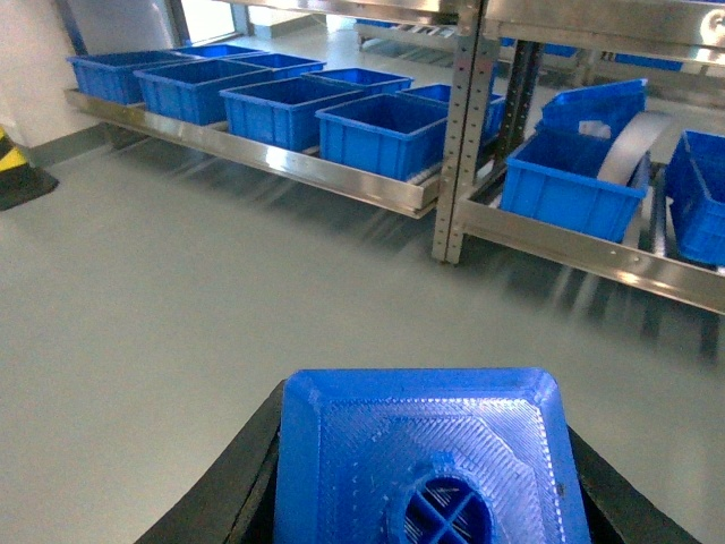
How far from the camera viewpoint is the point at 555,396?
76 mm

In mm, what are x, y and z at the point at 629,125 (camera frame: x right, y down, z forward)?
(850, -531, 1500)

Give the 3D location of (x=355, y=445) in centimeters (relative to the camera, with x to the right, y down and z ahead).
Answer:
(-0.2, 2.3, 6.5)

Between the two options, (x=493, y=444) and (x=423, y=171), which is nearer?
(x=493, y=444)

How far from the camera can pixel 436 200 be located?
1.590 metres

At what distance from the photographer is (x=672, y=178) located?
1659 millimetres

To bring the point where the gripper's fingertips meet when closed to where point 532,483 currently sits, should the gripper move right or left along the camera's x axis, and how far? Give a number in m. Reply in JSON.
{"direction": "right", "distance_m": 0.020}

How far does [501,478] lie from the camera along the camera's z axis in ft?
0.215

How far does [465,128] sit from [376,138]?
11.00 inches

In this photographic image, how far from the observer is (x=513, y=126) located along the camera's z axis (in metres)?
1.986

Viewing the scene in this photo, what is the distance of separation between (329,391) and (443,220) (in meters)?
1.599

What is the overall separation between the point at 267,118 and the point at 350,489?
5.830 feet

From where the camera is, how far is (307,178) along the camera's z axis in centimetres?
164.0

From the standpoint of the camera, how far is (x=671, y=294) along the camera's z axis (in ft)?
3.908

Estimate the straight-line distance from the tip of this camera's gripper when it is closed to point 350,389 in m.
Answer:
0.034

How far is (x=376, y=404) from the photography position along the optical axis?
0.068m

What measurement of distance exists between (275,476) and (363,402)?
0.065 ft

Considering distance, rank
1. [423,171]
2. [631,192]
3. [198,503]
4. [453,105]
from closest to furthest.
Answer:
1. [198,503]
2. [631,192]
3. [453,105]
4. [423,171]

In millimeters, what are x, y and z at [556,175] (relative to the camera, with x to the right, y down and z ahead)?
(486, -290, 1198)

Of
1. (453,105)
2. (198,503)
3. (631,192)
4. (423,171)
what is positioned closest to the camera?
(198,503)

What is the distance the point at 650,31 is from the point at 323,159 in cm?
102.4

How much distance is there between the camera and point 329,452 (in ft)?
0.212

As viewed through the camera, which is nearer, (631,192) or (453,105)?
(631,192)

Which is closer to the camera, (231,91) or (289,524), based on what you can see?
(289,524)

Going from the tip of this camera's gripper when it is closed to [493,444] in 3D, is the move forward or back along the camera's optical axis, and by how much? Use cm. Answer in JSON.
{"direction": "back", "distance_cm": 3.3}

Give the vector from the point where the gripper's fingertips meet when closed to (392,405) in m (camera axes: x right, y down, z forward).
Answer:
(-0.006, -0.005, -0.032)

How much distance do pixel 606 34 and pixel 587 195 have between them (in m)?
0.385
